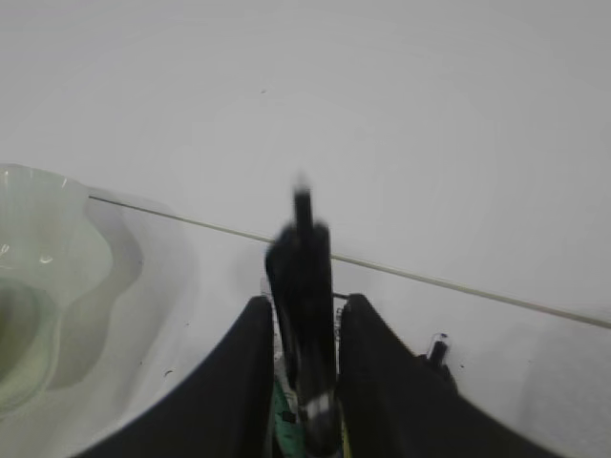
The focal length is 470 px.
what depth is point (329, 25) at
(in centimeters) Tell me briefly.
=> Looks like 53.1 cm.
From where this photo was taken, how far away is point (552, 221)? (in centimeters) Tell me briefly.
=> Point (552, 221) sits about 32.1 cm away.
Depth to point (83, 273), please. (in centimeters) Tell me briefly.
=> Close to 30.2 cm.
Is point (584, 186) further away from the camera than point (85, 27)?
=> no
How far away from the viewer does point (22, 33) sit? (in centimeters) Tell me briefly.
=> 60.1 cm.
Estimate how far from the lens point (423, 110) is. (in centimeters) Tell me briefly.
=> That's 41.5 cm.
